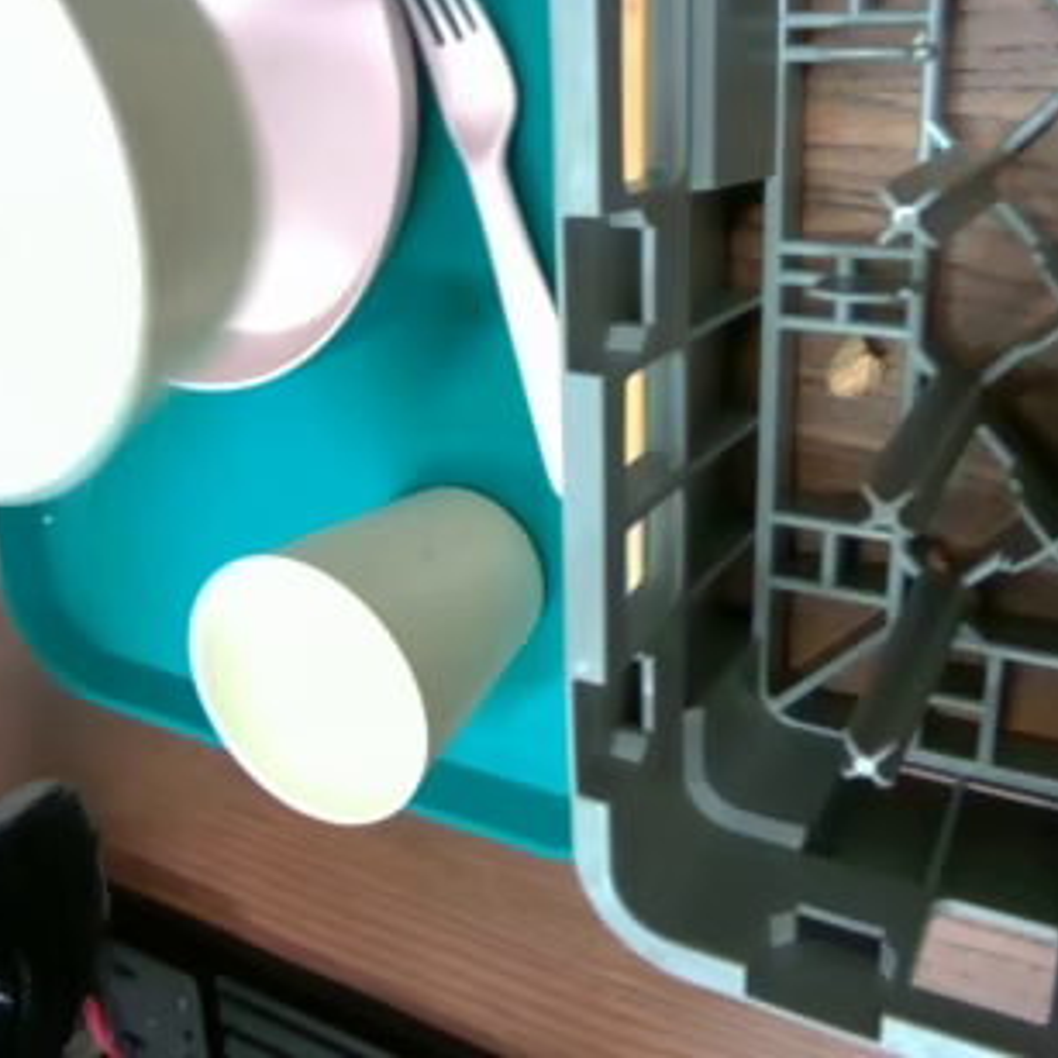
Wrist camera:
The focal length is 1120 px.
narrower than 0.097 m, the small white cup seen at (356,632)?
yes
Work out how long the small white cup seen at (356,632) is.
0.098 m
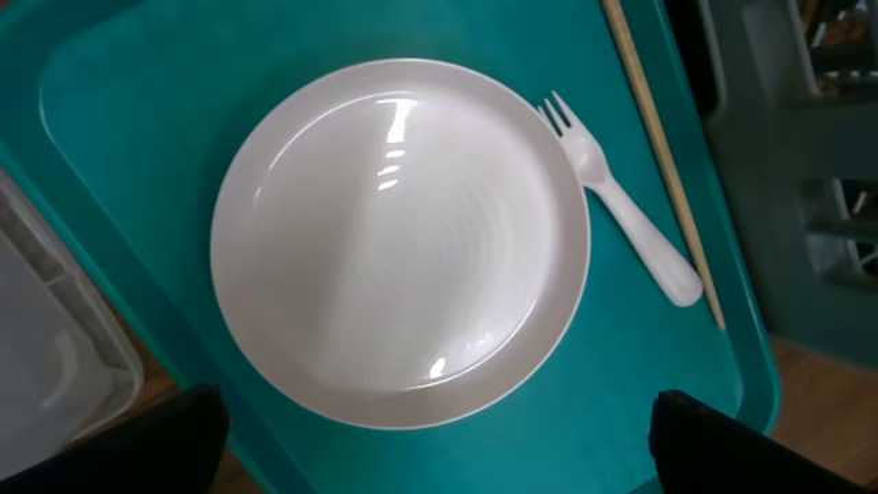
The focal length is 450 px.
narrower than 0.08 m, the white plate seen at (401,249)?
no
